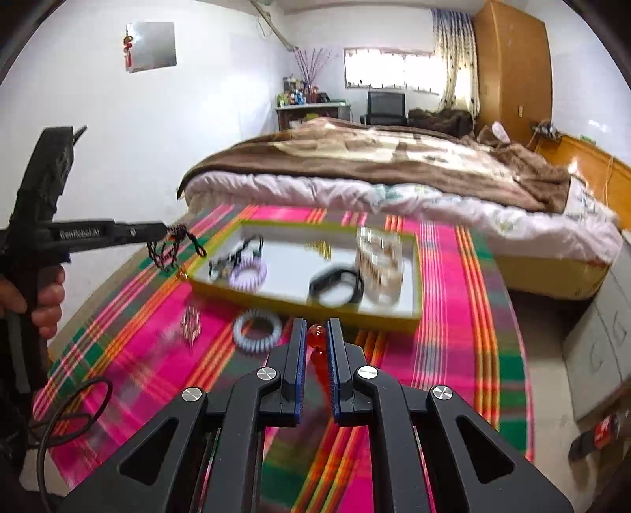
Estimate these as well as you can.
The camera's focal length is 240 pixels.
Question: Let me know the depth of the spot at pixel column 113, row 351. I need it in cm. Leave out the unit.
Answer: 21.6

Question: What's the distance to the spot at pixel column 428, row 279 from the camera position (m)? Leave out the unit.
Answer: 0.290

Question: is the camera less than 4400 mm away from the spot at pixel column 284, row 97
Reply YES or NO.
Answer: YES

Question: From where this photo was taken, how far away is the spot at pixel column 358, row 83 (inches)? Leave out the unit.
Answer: 86.8

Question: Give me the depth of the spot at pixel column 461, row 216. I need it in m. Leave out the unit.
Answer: 0.563

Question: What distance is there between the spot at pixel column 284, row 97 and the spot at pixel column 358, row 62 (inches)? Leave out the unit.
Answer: 38.6

